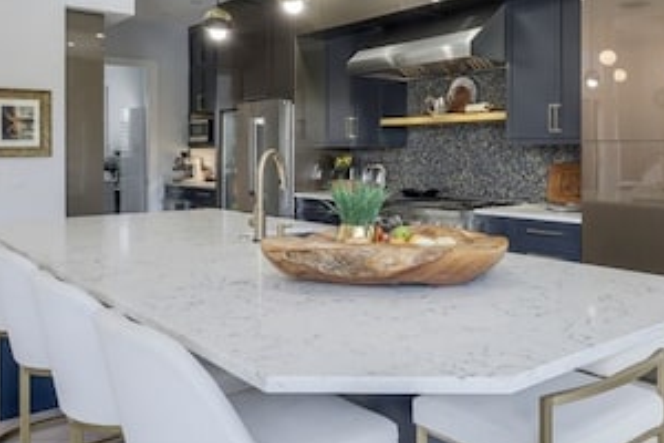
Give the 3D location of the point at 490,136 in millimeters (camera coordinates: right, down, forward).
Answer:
(1173, -631, 4911)

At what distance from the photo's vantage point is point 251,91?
6.79 m

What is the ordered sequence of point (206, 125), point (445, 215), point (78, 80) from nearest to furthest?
point (445, 215)
point (78, 80)
point (206, 125)

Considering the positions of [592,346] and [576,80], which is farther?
[576,80]

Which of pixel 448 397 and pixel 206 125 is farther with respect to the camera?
pixel 206 125

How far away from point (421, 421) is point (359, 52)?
463cm

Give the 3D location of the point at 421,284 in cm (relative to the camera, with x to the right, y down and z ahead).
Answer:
(26, 18, 195)

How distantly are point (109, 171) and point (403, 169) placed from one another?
4627 mm

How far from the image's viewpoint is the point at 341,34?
5.91 m

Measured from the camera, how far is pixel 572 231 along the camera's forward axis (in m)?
3.75

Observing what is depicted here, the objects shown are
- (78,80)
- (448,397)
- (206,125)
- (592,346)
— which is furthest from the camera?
(206,125)

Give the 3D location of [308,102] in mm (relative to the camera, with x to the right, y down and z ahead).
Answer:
(-178, -1052, 6102)

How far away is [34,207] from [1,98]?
762mm

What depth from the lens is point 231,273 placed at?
7.50ft

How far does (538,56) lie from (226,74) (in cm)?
401

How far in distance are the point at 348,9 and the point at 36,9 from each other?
216cm

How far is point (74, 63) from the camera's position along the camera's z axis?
538 centimetres

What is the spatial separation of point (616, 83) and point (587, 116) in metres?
0.26

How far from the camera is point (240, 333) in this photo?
1.54m

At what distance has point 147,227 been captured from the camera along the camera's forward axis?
11.8 feet

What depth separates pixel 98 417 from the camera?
1.95 metres

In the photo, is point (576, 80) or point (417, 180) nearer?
point (576, 80)

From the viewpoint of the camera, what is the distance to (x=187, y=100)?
862cm
